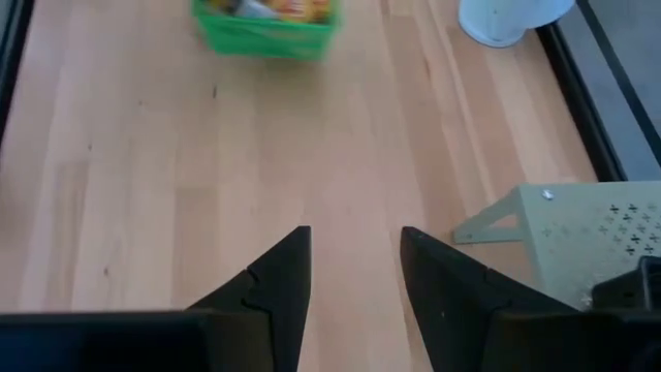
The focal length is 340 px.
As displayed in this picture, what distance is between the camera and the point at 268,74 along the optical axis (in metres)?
0.437

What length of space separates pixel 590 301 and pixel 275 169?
310mm

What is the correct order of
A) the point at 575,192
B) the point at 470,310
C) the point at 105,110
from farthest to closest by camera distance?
the point at 105,110 > the point at 575,192 > the point at 470,310

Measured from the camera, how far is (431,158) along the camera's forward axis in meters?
0.418

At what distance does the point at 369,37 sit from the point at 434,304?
0.461 m

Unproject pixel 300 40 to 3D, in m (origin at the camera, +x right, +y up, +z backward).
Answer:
(-0.035, 0.172, -0.401)

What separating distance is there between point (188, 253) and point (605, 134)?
535 millimetres

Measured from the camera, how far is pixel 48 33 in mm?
428

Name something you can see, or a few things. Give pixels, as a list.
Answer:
- mesh stand (589, 233)

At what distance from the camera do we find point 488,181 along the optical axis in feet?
1.360

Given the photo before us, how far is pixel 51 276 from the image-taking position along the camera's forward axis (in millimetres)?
331

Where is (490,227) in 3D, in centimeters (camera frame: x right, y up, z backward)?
(18.9, -5.1, -39.3)

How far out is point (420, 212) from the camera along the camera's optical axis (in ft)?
1.287

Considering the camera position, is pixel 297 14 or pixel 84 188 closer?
pixel 84 188

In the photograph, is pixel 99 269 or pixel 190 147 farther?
pixel 190 147

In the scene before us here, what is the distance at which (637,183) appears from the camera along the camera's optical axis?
274 millimetres

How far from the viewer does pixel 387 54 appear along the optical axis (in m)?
0.468

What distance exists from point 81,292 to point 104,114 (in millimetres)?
203
